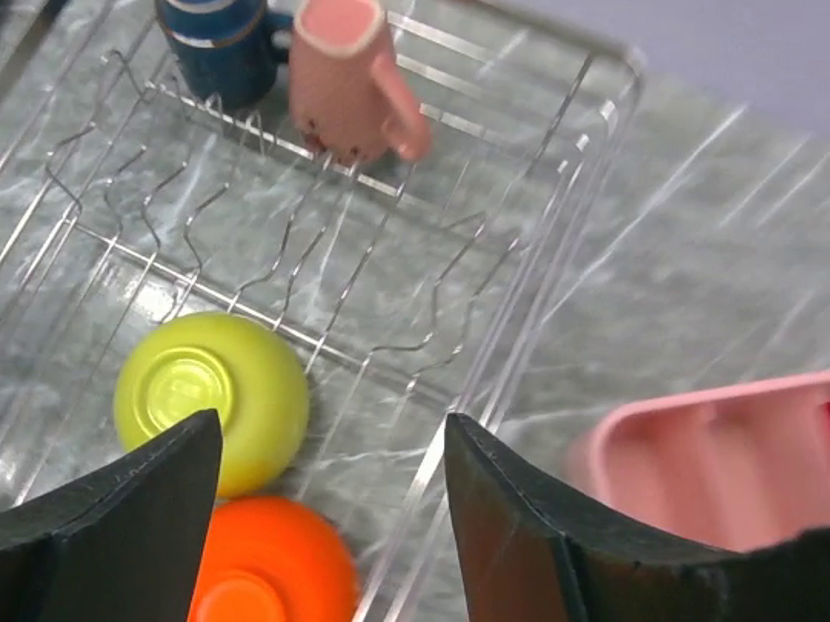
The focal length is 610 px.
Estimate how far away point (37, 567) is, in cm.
6.7
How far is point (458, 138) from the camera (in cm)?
41.5
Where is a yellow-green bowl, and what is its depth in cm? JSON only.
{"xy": [223, 363], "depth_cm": 30.8}
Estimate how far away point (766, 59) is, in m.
0.39
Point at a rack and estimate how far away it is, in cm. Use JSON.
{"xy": [131, 208], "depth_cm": 41.9}
